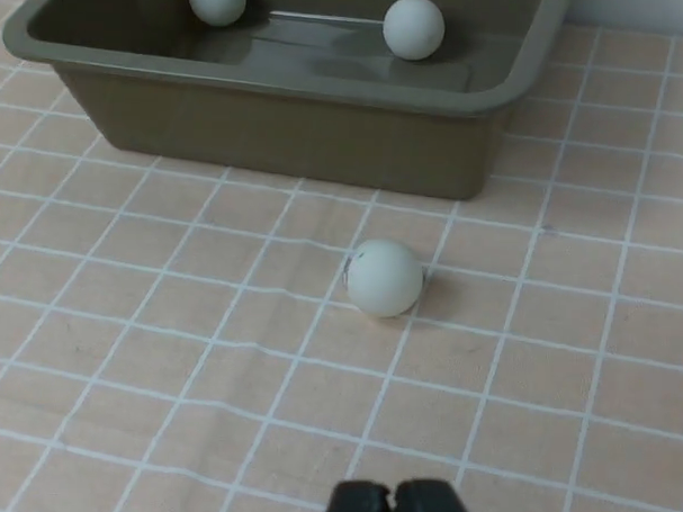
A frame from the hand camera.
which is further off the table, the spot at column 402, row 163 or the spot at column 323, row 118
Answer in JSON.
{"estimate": "spot at column 323, row 118"}

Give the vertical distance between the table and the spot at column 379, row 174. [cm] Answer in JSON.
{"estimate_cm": 1.6}

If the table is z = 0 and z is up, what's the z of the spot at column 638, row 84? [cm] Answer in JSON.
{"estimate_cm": 0.0}

